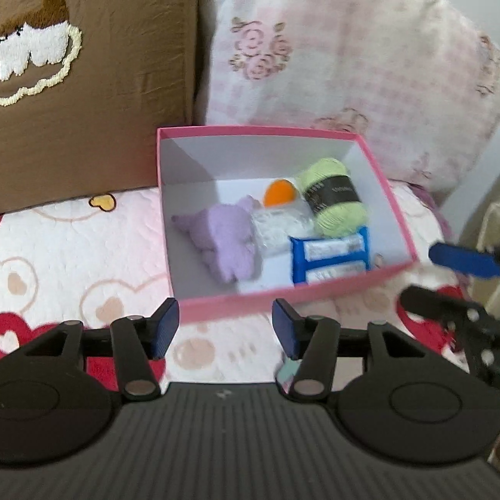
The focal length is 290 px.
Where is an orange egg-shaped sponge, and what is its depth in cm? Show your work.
Pixel: (280, 192)
Edge pixels: (264, 195), (296, 188)
Size in the image = √((296 - 264)² + (195 - 188)²) = 33 px
Actual size ≈ 4.7 cm
Distance = focal length · actual size / size in the image = 290 · 4.7 / 33 = 41.3 cm
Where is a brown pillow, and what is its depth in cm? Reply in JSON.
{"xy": [28, 115], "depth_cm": 24.6}
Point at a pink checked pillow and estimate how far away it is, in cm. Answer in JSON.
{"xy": [355, 77], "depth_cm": 30.7}
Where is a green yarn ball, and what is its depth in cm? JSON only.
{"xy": [335, 196], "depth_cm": 35.9}
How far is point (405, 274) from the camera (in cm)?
39.4
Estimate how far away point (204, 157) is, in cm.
37.1
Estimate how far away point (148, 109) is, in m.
0.290
